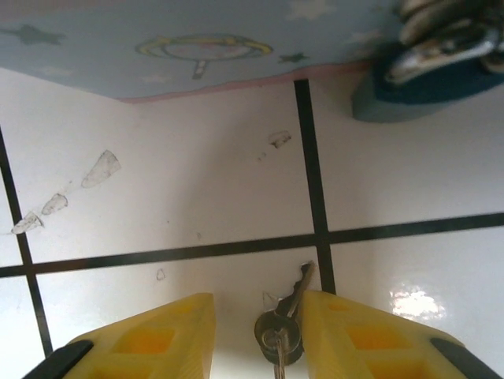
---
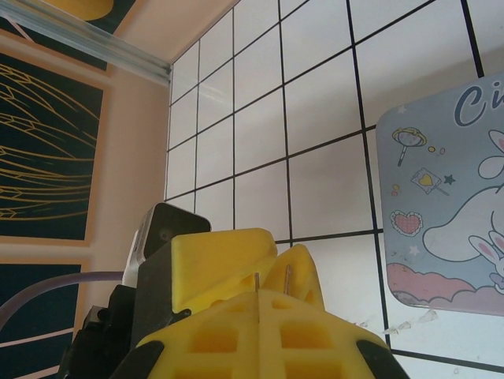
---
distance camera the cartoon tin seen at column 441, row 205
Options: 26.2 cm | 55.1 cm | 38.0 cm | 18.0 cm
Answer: 18.0 cm
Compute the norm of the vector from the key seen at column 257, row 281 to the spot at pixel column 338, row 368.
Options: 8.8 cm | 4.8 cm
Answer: 4.8 cm
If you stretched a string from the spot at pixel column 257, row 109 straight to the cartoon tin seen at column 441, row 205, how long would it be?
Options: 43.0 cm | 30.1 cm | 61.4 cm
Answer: 30.1 cm
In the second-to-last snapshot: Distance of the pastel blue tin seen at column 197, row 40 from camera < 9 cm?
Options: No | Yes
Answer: Yes
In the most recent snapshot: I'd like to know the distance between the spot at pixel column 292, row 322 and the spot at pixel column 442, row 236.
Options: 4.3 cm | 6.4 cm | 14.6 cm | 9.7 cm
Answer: 14.6 cm
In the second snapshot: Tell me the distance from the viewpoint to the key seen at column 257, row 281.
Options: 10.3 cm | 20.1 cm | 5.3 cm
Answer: 10.3 cm
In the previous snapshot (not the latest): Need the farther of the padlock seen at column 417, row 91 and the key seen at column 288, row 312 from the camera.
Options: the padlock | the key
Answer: the key
